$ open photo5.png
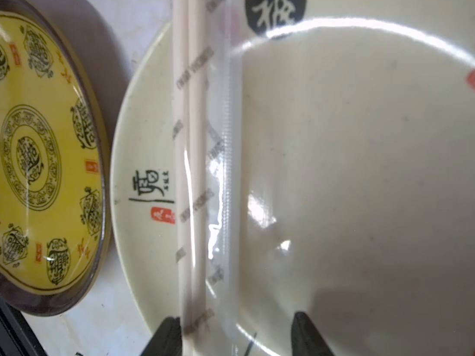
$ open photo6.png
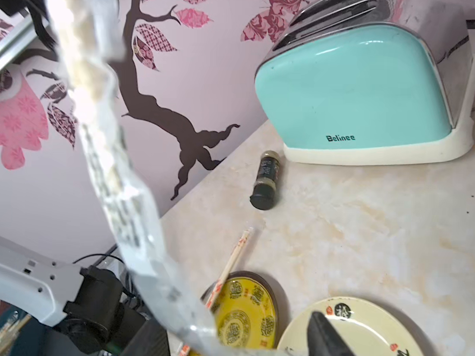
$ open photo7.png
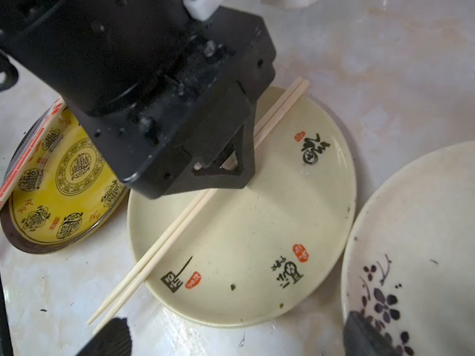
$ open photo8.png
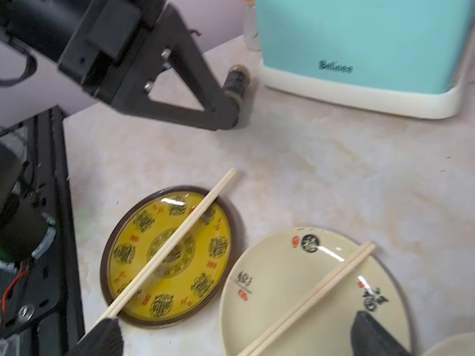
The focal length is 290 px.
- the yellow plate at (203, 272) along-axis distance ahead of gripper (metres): 0.16
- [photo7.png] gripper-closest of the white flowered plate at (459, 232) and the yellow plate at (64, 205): white flowered plate
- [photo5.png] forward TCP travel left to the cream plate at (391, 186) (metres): 0.01
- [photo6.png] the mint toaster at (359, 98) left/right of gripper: right
